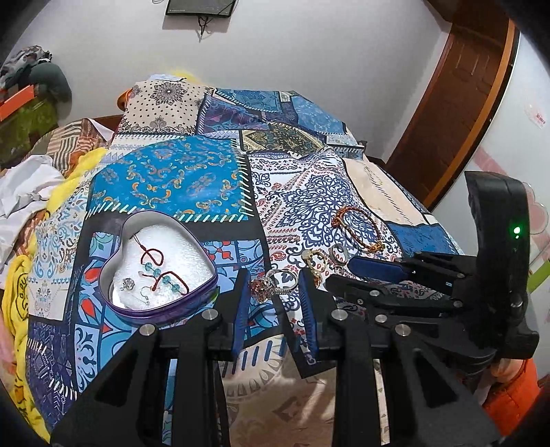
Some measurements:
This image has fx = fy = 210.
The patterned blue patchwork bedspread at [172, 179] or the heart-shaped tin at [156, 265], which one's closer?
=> heart-shaped tin
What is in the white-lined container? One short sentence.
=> Red and turquoise beaded jewelry is in the white-lined container.
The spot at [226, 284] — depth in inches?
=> 7.4
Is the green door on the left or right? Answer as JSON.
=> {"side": "right", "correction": "The door is brown, not green."}
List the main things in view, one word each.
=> Bedspread, container, jewelry, gripper, door, wall, clothes
